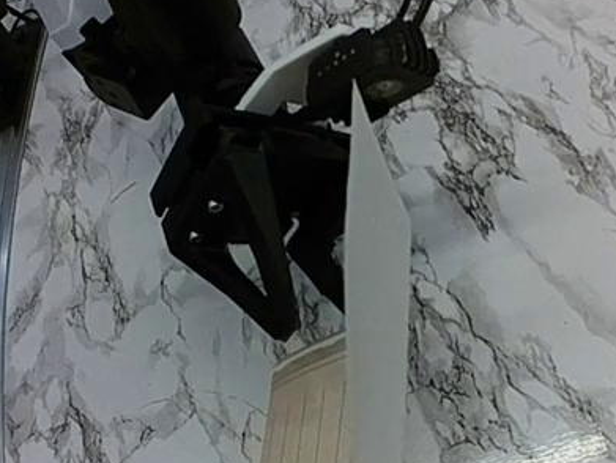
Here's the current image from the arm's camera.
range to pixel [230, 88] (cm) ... 28.2
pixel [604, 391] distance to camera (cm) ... 28.7
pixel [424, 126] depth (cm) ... 41.4
